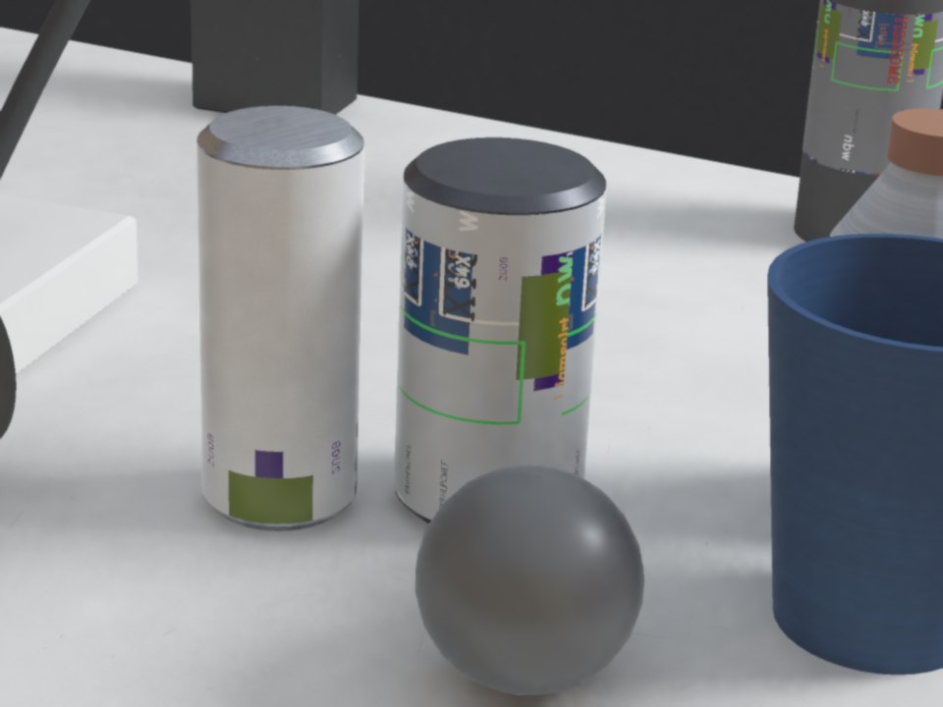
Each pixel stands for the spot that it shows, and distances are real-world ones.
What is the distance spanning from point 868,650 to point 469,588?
5.18 inches

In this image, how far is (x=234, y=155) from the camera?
23.77 inches

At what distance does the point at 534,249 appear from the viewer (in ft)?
2.013

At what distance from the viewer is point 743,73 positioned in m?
1.353

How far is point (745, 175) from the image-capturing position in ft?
3.323

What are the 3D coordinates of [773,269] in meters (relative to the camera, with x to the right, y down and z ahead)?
(0.090, -0.025, 0.585)

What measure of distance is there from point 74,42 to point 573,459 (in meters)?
0.633

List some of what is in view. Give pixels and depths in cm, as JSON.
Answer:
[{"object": "can", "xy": [280, 314], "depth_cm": 62.1}]

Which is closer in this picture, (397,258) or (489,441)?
(489,441)

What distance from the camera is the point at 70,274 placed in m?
0.784

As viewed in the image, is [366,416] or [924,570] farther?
[366,416]

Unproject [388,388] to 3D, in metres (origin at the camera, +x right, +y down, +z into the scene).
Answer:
(-0.032, 0.014, 0.762)

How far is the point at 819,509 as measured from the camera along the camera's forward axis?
22.70 inches

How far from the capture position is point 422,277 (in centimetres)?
62.9

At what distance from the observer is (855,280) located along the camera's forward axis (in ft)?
2.024

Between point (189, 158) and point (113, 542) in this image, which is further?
point (189, 158)

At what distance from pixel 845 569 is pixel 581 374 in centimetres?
11.5

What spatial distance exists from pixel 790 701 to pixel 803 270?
0.131 meters
